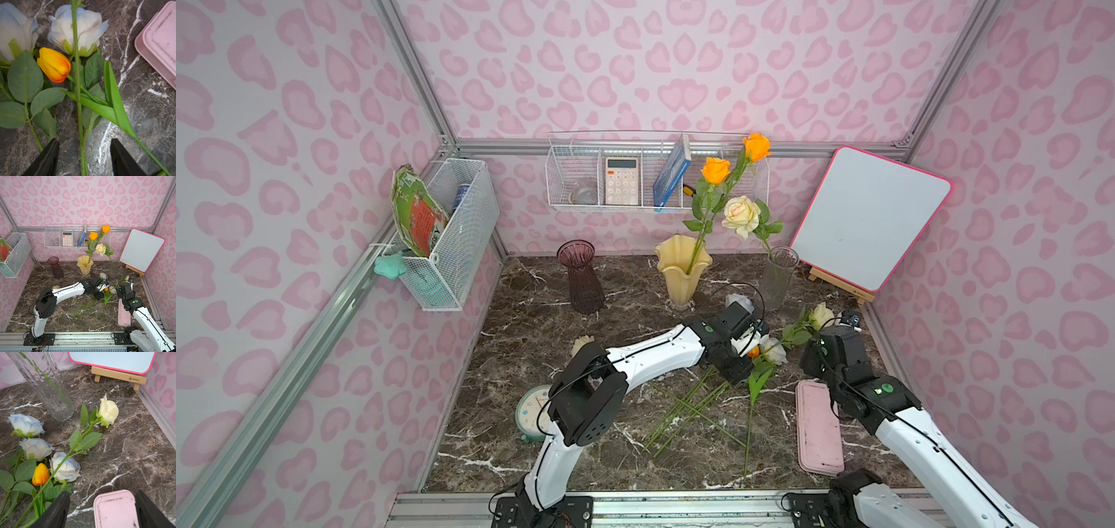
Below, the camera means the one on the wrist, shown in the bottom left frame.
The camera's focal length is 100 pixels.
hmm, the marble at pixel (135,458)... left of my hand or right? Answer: right
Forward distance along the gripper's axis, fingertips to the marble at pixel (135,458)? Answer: approximately 0.162 meters
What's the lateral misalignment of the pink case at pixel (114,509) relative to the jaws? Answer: right: 0.028 meters
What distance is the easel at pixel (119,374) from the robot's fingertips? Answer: approximately 0.362 meters
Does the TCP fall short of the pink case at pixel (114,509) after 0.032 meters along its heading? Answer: yes
